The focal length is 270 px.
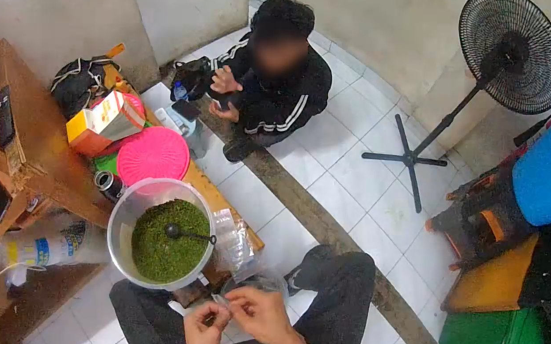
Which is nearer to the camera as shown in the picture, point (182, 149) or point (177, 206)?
point (177, 206)

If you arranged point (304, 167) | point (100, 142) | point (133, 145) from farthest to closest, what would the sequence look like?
point (304, 167)
point (133, 145)
point (100, 142)

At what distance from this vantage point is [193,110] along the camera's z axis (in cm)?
143.0

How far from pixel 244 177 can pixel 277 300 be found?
3.291 feet

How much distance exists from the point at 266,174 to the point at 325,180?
315mm

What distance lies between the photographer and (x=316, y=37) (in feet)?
6.02

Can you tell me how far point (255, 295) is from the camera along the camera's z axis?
0.41 metres

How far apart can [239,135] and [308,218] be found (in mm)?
515

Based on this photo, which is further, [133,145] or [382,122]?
[382,122]

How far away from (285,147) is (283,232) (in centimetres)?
49.4

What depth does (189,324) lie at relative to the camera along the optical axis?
0.39 metres

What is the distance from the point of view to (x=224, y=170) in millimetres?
1375

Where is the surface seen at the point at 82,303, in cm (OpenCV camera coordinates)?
(-87.7, 59.9, 91.3)

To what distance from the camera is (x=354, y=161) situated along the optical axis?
1.51 meters

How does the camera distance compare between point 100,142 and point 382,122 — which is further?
point 382,122

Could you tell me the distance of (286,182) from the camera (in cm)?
139.9

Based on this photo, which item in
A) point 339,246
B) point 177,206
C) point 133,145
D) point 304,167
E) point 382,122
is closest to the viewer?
point 177,206

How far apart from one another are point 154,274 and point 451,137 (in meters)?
1.83

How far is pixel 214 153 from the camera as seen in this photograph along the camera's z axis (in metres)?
1.45

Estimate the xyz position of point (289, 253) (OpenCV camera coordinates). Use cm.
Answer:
(6.5, 35.6, 116.6)

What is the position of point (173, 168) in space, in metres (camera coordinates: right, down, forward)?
(-0.328, -0.017, 0.841)

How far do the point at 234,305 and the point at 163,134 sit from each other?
64.1 centimetres

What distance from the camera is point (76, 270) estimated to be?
0.91 meters
